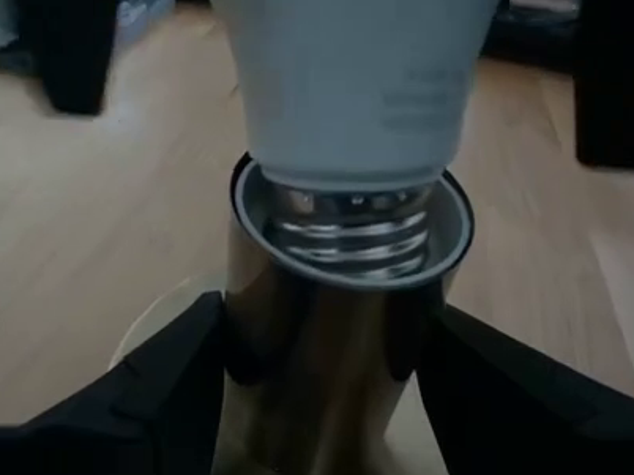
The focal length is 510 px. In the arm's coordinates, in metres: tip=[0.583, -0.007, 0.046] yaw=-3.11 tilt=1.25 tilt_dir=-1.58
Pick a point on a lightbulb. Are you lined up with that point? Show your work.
Lightbulb: pixel (352, 54)
Going straight down, the gripper lands at: (293, 424)
Gap right in the picture ~ -0.006 m (measured in the arm's xy plane; from this camera angle, the point appears right of the landing spot)
Gap up in the picture ~ -0.010 m (measured in the arm's xy plane; from this camera angle, the point appears above the landing spot)
Picture right, in the arm's axes = (cos(yaw), sin(yaw)) = (cos(-3.11), sin(-3.11)) = (-1.000, -0.032)
Picture up, in the arm's axes = (-sin(yaw), cos(yaw)) = (0.032, -1.000)
Move = gap right * picture right + gap up * picture up = -0.006 * (-1.000, -0.032) + (-0.010) * (0.032, -1.000) = (0.006, 0.010) m
Target = tip + move = (0.583, -0.007) + (0.006, 0.010) = (0.589, 0.003) m
Length of the move = sqrt(0.006**2 + 0.010**2) = 0.012 m
Lined up (within 0.02 m)? 0.012 < 0.02, so yes
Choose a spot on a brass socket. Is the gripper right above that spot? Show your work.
Brass socket: pixel (325, 355)
Going straight down, the gripper lands at: (293, 424)
Gap right in the picture ~ -0.003 m
Gap up in the picture ~ -0.019 m (measured in the arm's xy plane; from this camera angle, the point appears above the landing spot)
Picture right, in the arm's axes = (cos(yaw), sin(yaw)) = (cos(-3.11), sin(-3.11)) = (-1.000, -0.032)
Picture up, in the arm's axes = (-sin(yaw), cos(yaw)) = (0.032, -1.000)
Move = gap right * picture right + gap up * picture up = -0.003 * (-1.000, -0.032) + (-0.019) * (0.032, -1.000) = (0.002, 0.019) m
Target = tip + move = (0.583, -0.007) + (0.002, 0.019) = (0.585, 0.012) m
Length of the move = sqrt(0.002**2 + 0.019**2) = 0.019 m
Lined up (within 0.02 m)? 0.019 < 0.02, so yes
